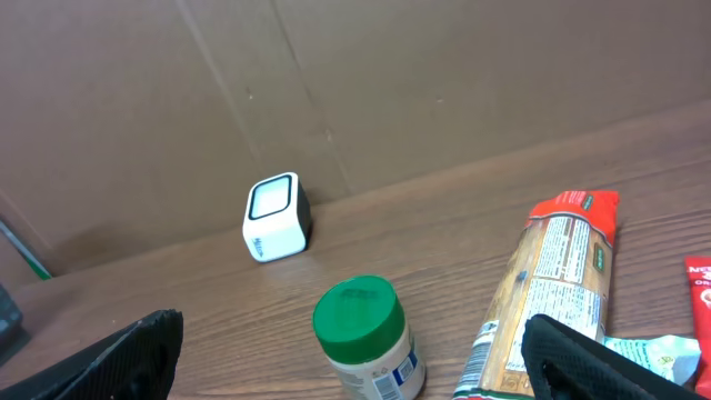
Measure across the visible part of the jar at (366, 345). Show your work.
Real size ≈ 6.0 cm
Edge pixels: (330, 362), (408, 326)
Size in the image = sqrt((408 - 330)^2 + (362 - 326)^2) = 86 px
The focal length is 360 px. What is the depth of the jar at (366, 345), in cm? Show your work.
Distance from the camera = focal length * real size / size in the image = 360 * 6.0 / 86 = 25.1 cm
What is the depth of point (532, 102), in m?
0.542
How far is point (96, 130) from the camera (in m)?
0.681
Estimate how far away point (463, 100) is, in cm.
55.5
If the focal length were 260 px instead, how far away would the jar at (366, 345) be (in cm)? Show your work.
Distance from the camera = focal length * real size / size in the image = 260 * 6.0 / 86 = 18.1 cm
